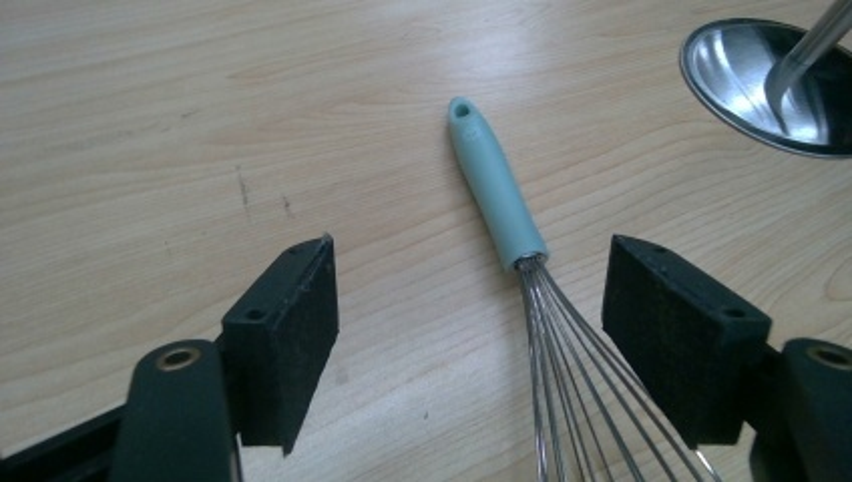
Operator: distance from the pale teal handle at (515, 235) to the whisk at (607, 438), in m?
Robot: about 0.097 metres
